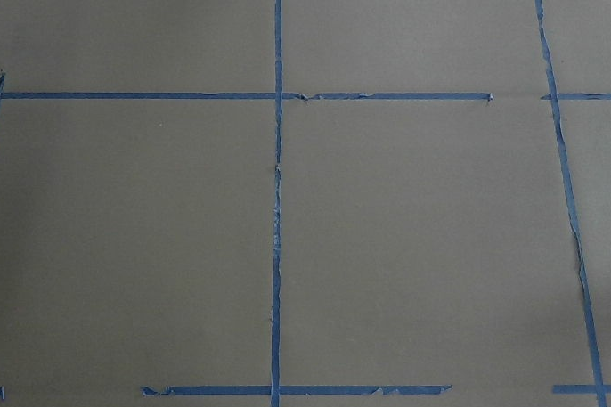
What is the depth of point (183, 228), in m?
0.827
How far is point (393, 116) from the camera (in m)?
0.890
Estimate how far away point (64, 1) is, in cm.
95.0
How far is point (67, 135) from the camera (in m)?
0.875
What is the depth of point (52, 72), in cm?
90.7
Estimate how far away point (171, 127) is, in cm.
88.2
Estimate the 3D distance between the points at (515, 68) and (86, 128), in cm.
63.2
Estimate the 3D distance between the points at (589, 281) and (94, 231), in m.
0.654
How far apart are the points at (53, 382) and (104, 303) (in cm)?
10.9
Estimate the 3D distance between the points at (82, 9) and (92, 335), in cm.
48.8
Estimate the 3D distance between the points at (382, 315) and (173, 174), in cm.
34.1
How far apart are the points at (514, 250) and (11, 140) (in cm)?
70.8
